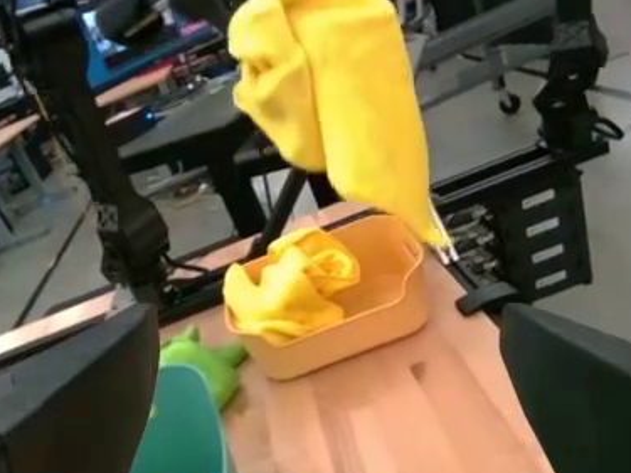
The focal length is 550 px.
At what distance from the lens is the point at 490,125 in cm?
333.7

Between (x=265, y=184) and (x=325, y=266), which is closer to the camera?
(x=325, y=266)

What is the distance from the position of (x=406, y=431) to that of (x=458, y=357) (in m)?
0.095

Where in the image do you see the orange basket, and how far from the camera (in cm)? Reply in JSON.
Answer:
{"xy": [389, 315], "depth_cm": 54.4}

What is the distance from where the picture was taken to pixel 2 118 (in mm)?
4938

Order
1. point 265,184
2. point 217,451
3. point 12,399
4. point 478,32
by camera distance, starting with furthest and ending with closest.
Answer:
point 478,32, point 265,184, point 217,451, point 12,399

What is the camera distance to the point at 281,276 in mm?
566

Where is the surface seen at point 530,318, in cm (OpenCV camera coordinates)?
(3.8, 1.5, 9.9)

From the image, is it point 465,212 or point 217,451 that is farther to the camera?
point 465,212

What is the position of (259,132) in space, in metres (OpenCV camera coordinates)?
(-0.117, -0.216, 1.130)

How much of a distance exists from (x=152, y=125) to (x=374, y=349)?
3.206 feet

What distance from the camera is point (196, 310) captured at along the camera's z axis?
0.729 meters

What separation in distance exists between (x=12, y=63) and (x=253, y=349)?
1.287ft

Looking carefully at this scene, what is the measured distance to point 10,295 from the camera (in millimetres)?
3623

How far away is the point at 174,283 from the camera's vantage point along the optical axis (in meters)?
0.775

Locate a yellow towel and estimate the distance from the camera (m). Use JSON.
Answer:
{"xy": [330, 85], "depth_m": 0.381}

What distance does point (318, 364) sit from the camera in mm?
549

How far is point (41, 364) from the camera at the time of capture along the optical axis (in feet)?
0.245

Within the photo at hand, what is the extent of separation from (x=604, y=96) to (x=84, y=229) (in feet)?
12.591
